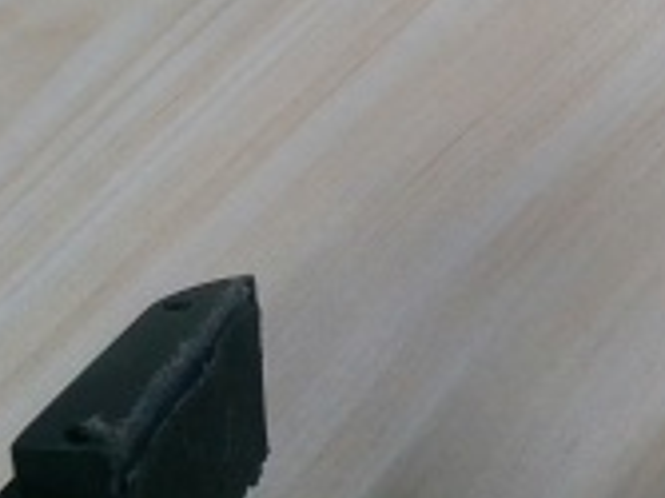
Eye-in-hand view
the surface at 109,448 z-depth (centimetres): 6.5
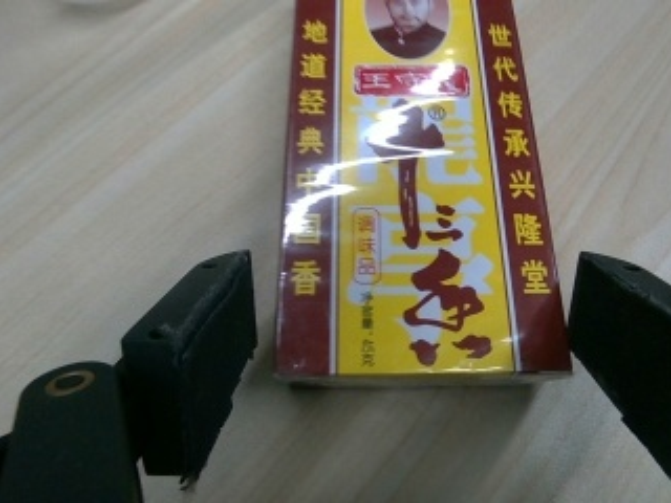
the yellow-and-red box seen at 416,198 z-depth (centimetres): 10.6
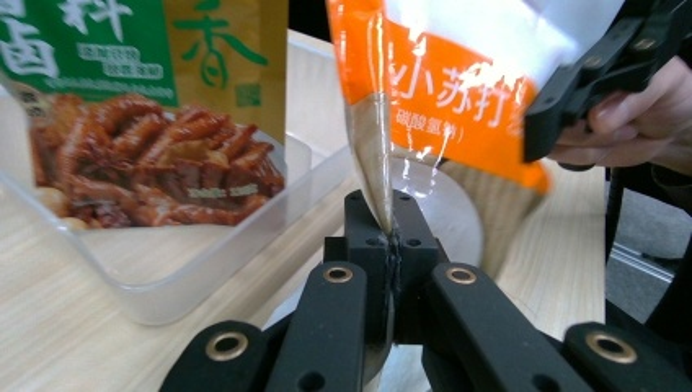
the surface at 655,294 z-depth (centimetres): 106.4
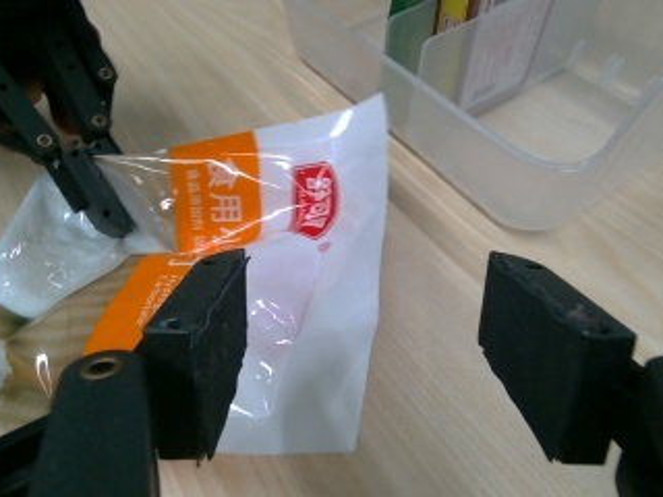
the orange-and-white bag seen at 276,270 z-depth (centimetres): 18.7
